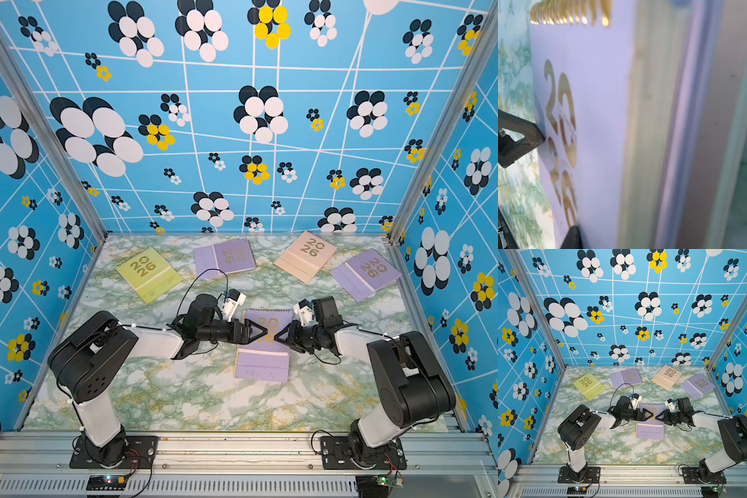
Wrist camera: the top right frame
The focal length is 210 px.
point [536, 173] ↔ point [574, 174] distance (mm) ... 159
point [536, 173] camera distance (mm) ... 236
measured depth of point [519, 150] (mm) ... 159
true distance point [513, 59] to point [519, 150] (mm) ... 144
